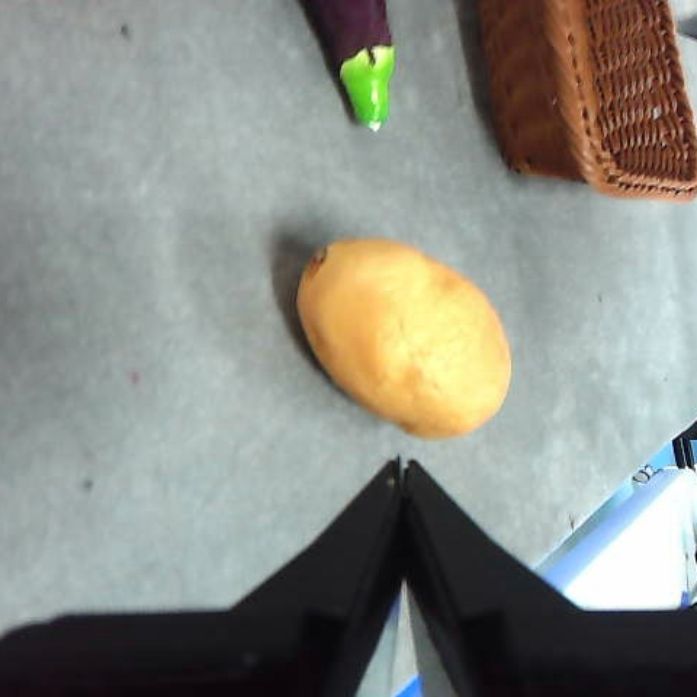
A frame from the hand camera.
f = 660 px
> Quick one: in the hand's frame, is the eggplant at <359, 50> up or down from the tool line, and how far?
Up 9.2 cm.
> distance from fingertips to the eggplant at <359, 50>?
About 20.2 cm.
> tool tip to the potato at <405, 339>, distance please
About 9.3 cm.
